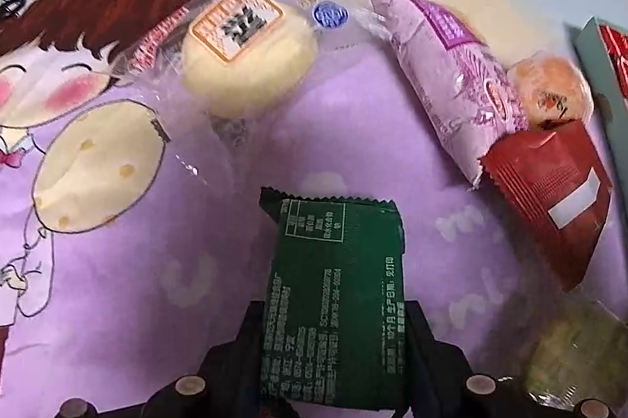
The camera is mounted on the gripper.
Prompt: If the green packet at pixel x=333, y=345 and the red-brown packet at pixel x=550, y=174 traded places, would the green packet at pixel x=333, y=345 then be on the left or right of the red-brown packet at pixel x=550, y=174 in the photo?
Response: right

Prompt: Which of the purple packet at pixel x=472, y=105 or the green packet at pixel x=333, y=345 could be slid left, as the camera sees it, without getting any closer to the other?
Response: the green packet

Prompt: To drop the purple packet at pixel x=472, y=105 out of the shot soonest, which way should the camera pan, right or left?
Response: left

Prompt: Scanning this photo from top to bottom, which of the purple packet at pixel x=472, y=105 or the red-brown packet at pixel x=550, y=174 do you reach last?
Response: the red-brown packet

